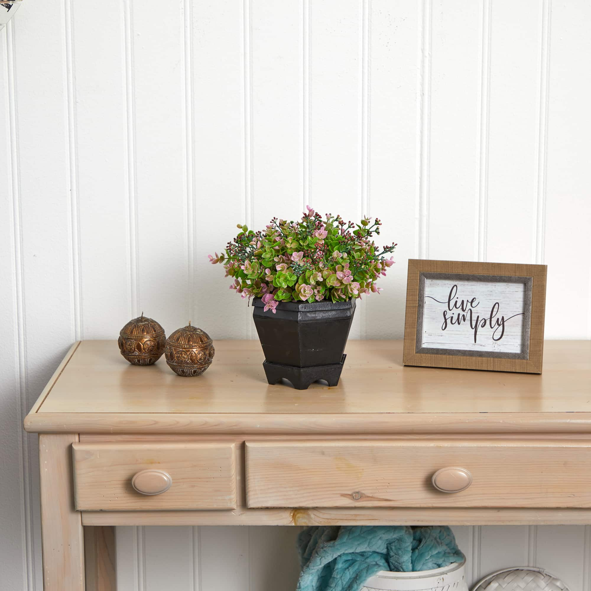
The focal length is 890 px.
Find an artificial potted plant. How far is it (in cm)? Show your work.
Location: (305, 289)
Opposite edges: (292, 383), (317, 213)
Size in the image = √((317 - 292)² + (383 - 213)²) = 172 px
Real size ≈ 24.4 cm
Distance = focal length × real size / size in the image = 890 × 24.4 / 172 = 126.3 cm
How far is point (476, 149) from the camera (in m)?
1.536
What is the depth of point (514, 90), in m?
1.525
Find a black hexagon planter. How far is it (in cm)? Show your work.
Location: (304, 340)
Opposite edges: (263, 346), (348, 333)
Size in the image = √((348 - 263)² + (346 - 333)²) = 86 px
Real size ≈ 12.3 cm
Distance = focal length × real size / size in the image = 890 × 12.3 / 86 = 127.3 cm
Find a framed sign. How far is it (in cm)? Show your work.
Location: (475, 315)
Opposite edges: (406, 312), (543, 319)
Size in the image = √((543 - 406)² + (319 - 312)²) = 137 px
Real size ≈ 21.3 cm
Distance = focal length × real size / size in the image = 890 × 21.3 / 137 = 138.4 cm
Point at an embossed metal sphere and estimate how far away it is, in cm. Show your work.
Location: (189, 351)
Opposite edges: (182, 375), (195, 326)
Size in the image = √((195 - 182)² + (375 - 326)²) = 51 px
Real size ≈ 7.4 cm
Distance = focal length × real size / size in the image = 890 × 7.4 / 51 = 129.1 cm
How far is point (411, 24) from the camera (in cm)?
150.4
